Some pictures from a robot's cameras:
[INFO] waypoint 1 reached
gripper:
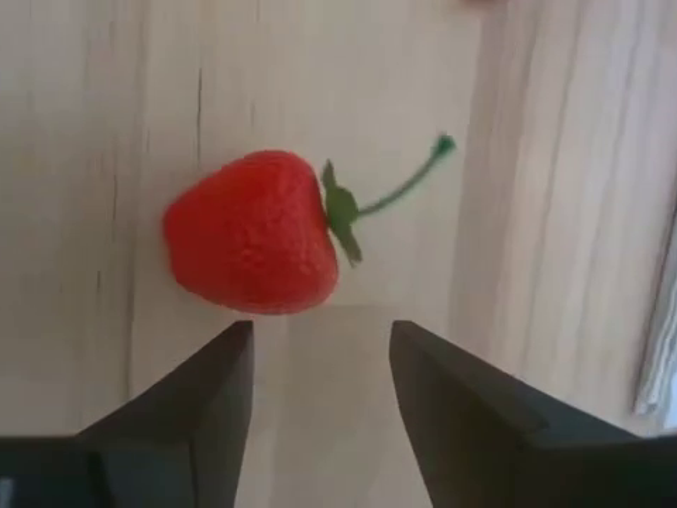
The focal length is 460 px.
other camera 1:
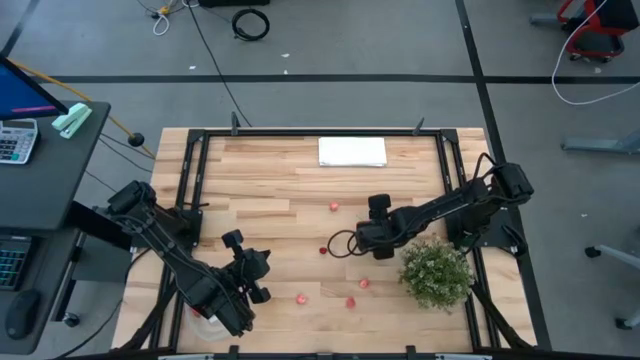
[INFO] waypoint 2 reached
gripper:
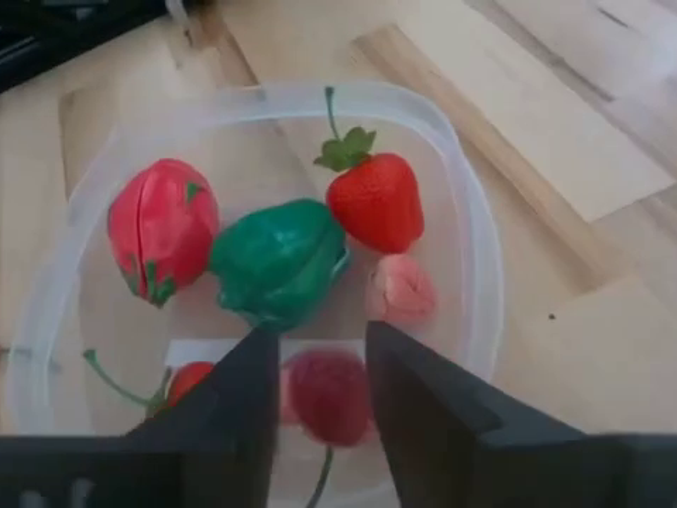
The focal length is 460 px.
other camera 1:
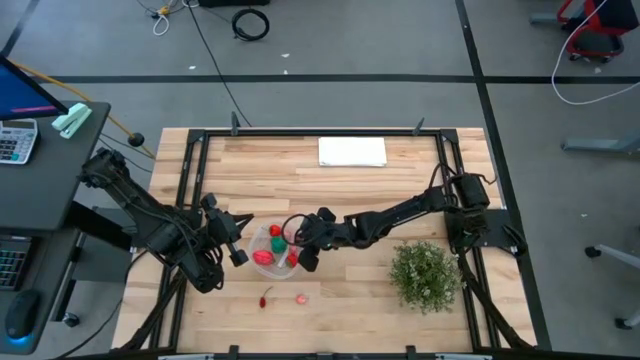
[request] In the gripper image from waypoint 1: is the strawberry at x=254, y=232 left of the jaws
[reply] yes
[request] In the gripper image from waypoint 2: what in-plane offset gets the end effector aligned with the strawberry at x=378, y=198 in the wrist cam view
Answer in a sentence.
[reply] Move the gripper 2.6 cm to the right and 1.4 cm up.
